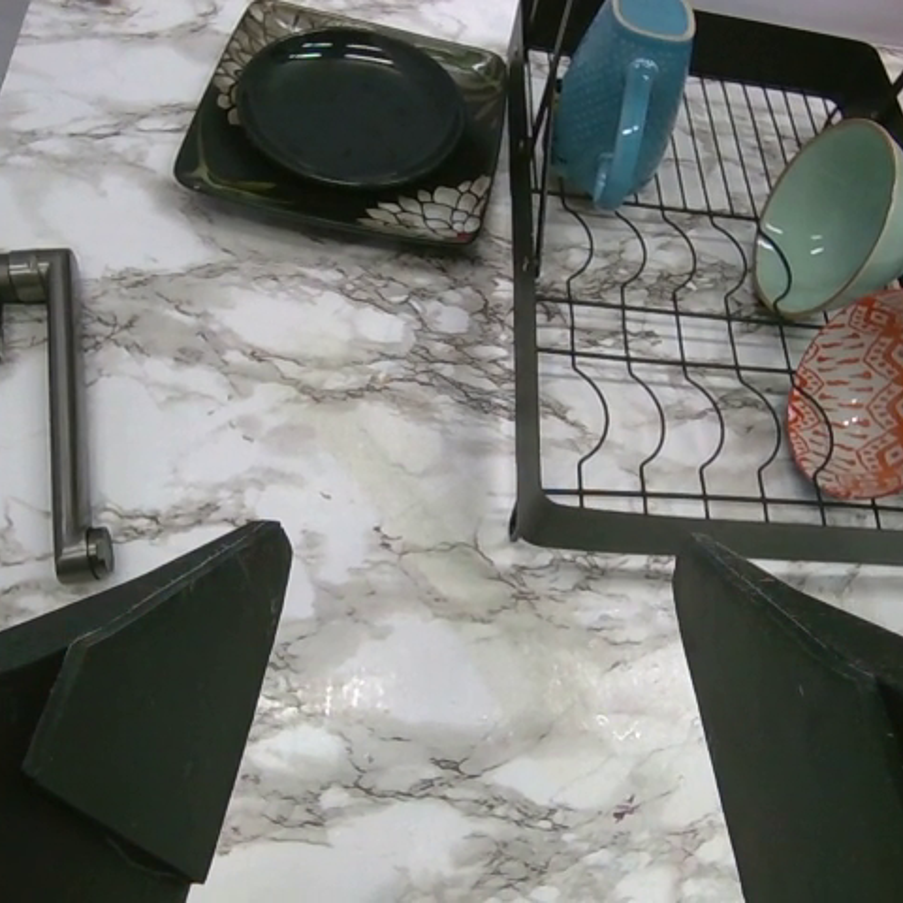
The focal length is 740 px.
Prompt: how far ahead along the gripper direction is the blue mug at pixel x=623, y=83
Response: 35.6 centimetres

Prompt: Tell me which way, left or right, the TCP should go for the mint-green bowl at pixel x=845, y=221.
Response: Right

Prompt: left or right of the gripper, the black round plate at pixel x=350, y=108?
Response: Left

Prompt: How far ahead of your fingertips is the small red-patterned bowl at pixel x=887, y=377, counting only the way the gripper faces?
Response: 24.0 centimetres

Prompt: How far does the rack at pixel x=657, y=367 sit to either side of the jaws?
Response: Right by 11.2 centimetres

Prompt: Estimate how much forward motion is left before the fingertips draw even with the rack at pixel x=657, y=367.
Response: 26.7 centimetres

